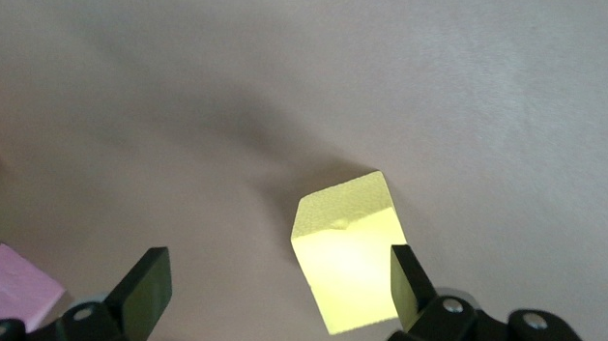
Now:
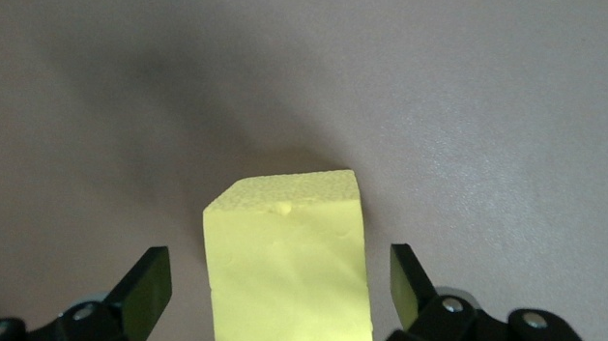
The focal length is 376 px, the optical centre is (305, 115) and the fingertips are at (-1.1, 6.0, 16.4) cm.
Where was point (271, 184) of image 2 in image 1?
[325, 200]
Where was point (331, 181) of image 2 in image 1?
[368, 188]
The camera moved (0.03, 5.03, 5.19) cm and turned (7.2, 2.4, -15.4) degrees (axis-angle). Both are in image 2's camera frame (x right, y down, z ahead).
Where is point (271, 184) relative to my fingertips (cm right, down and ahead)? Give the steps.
Same point in image 1: (325, 200)
Lens distortion: small
Corrected for the turn = (325, 200) rotated by (-7.2, -2.4, 15.4) degrees = (279, 251)
Disparity in y = 251 - 184 = 67 px
Pixels from centre = 251 - 115 = 136 px
Depth = (focal length * move down - pixels from centre * move ahead) / disparity = (376 * 5.03 - 136 * 5.19) / 67 = (1891.28 - 705.84) / 67 = 1185.44 / 67 = 17.7 cm
Right of the camera = (x - centre x) * depth / focal length = (271 - 305) * 17.7 / 376 = -1.6 cm
Down from the camera = (y - centre y) * depth / focal length = (184 - 115) * 17.7 / 376 = 3.2 cm
Offset = (right, down, depth) - fingertips = (-1.6, 3.2, 17.7) - (-1.1, 6.0, 16.4) = (-0.5, -2.8, 1.3) cm
Between the fingers? no
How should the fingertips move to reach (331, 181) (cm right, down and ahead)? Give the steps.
Same point in image 1: (368, 188)
Lens distortion: small
Corrected for the turn = (368, 188) rotated by (-7.2, -2.4, 15.4) degrees = (325, 250)
Disparity in y = 250 - 181 = 69 px
Pixels from centre = 250 - 115 = 135 px
Depth = (focal length * move down - pixels from centre * move ahead) / disparity = (376 * 5.03 - 135 * 5.19) / 69 = (1891.28 - 700.65) / 69 = 1190.63 / 69 = 17.3 cm
Right of the camera = (x - centre x) * depth / focal length = (331 - 305) * 17.3 / 376 = 1.2 cm
Down from the camera = (y - centre y) * depth / focal length = (181 - 115) * 17.3 / 376 = 3.0 cm
Offset = (right, down, depth) - fingertips = (1.2, 3.0, 17.3) - (-1.1, 6.0, 16.4) = (2.3, -3.0, 0.9) cm
Between the fingers? no
